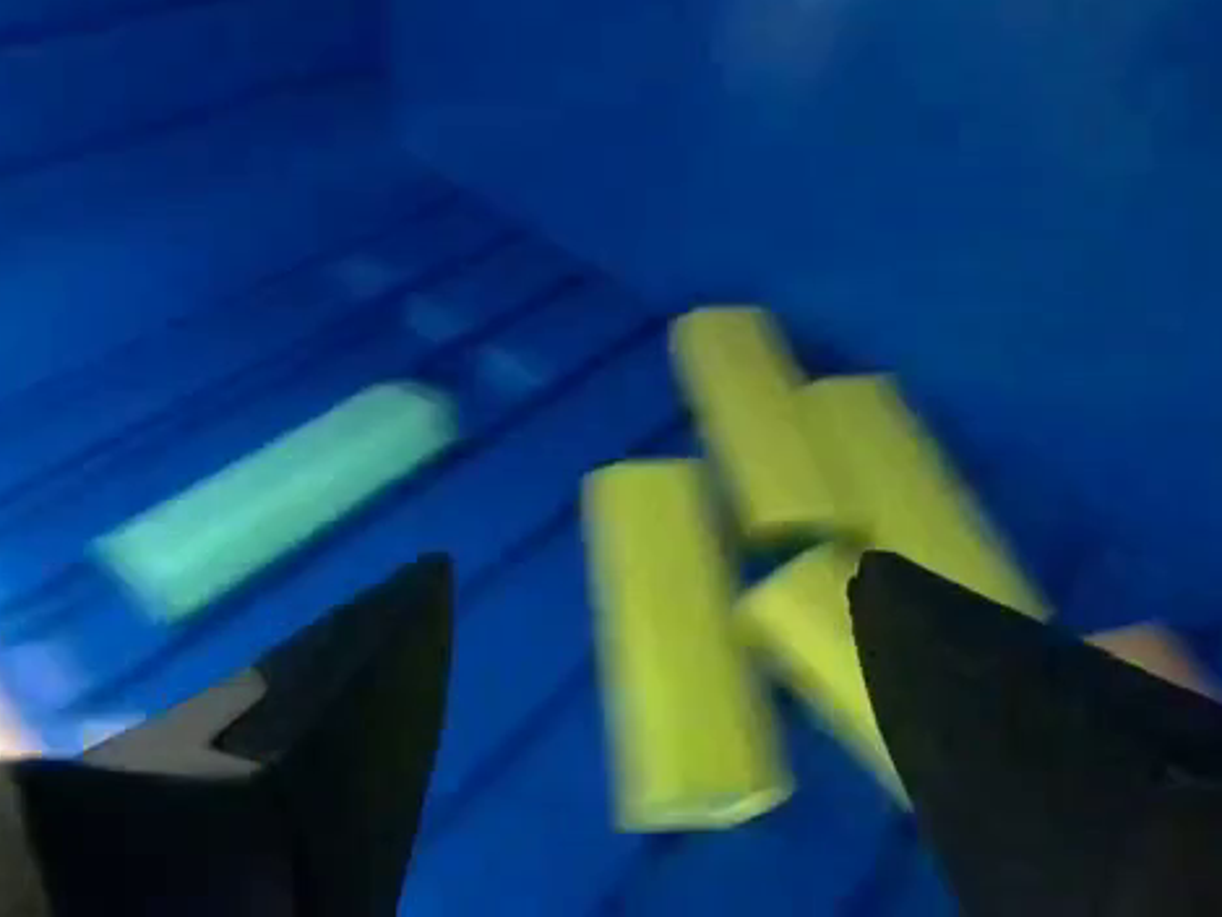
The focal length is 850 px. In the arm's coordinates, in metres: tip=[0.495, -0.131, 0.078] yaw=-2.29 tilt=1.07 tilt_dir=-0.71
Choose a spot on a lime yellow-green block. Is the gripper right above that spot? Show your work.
Lime yellow-green block: pixel (655, 543)
Where the gripper would land: (640, 804)
Offset right in the image ≈ 0.005 m
Offset up in the image ≈ 0.058 m
Image right, in the arm's axes = (cos(yaw), sin(yaw)) = (cos(-2.29), sin(-2.29)) = (-0.659, -0.752)
Image up, in the arm's axes = (-sin(yaw), cos(yaw)) = (0.752, -0.659)
Move = offset right × image right + offset up × image up = 0.005 × (-0.659, -0.752) + 0.058 × (0.752, -0.659) = (0.040, -0.042) m
New position = tip + move = (0.495, -0.131) + (0.040, -0.042) = (0.535, -0.173) m
Distance to move = √(0.040² + (-0.042)²) = 0.058 m
Lined up (within 0.02 m)? 0.058 ≥ 0.02, so no
